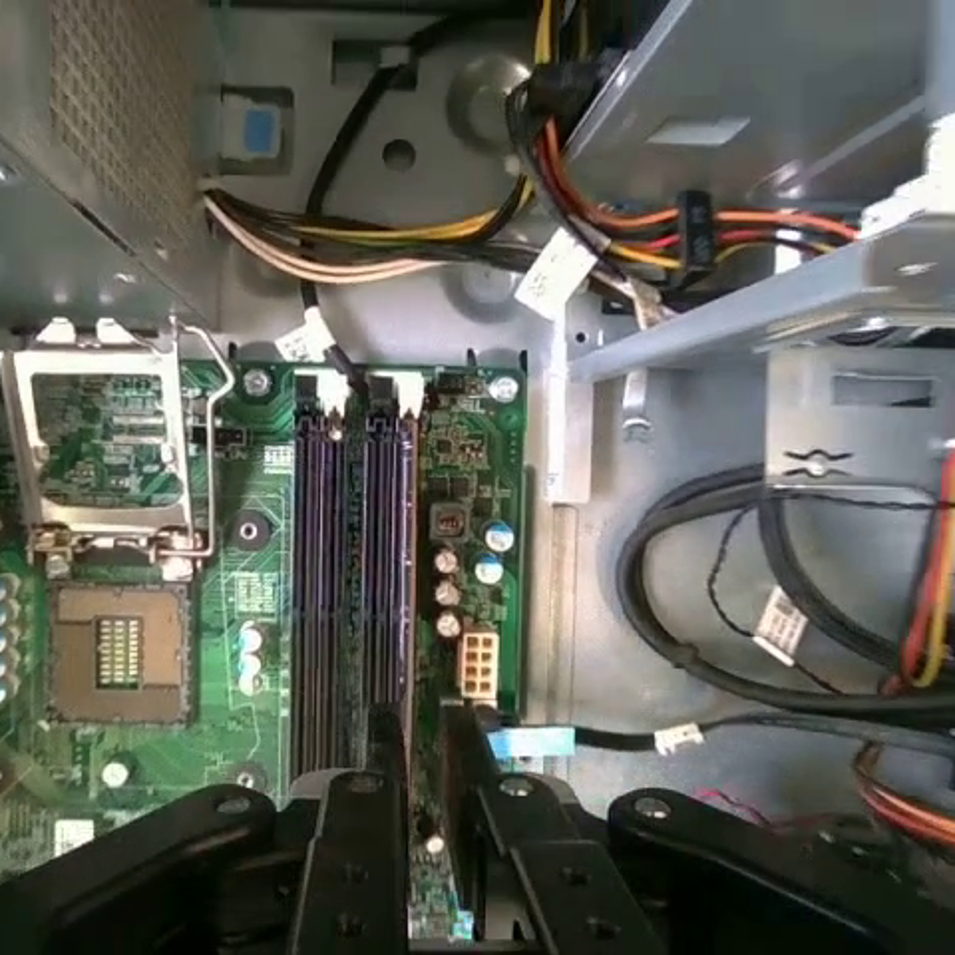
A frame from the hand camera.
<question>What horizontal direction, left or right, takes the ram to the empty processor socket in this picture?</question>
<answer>Left</answer>
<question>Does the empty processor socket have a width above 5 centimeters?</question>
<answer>Nope</answer>
